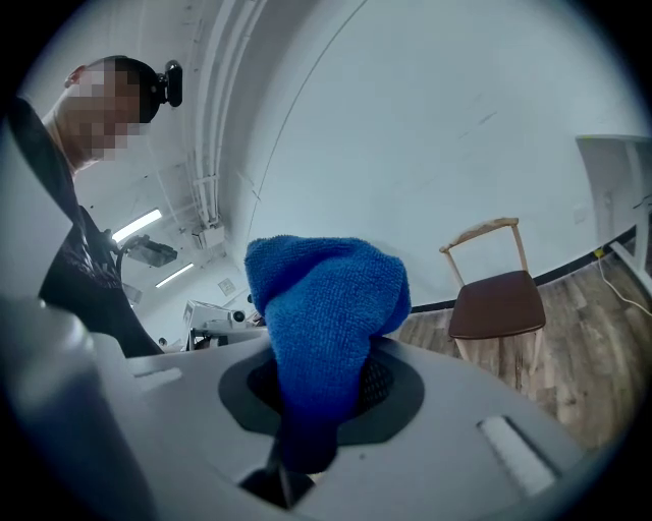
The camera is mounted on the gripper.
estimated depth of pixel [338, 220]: 1.37 m
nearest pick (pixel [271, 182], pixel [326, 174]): pixel [326, 174]
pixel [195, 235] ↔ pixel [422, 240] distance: 3.95 m
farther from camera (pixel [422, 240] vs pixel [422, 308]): pixel [422, 308]
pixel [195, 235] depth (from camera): 2.74 m
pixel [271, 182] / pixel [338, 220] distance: 0.98 m
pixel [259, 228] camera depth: 2.40 m
